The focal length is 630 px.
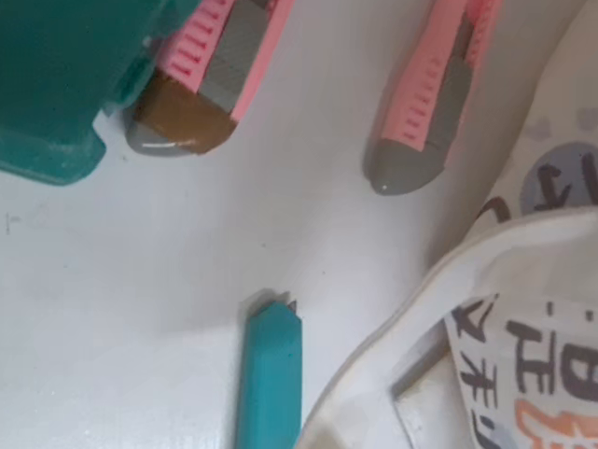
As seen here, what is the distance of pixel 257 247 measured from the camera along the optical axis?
9.27 inches

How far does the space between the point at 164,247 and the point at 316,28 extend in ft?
0.31

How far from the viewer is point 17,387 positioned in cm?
19.2

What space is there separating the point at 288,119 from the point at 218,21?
4.6cm

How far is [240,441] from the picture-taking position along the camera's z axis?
9.25 inches

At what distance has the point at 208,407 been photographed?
23.1 centimetres

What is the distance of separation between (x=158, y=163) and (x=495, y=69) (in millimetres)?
163

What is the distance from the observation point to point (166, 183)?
214mm

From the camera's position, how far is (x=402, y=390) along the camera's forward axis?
283mm

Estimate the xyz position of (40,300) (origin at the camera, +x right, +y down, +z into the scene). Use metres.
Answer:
(-0.084, 0.023, 0.194)

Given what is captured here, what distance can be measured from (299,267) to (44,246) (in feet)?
0.32

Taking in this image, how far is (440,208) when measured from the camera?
0.932 ft

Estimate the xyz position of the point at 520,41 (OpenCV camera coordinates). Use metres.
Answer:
(0.097, -0.076, 0.299)

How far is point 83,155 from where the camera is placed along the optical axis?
0.486ft

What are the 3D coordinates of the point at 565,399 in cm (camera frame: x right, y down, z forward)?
(9.4, 5.9, 22.9)

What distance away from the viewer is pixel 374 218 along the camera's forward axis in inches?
10.40
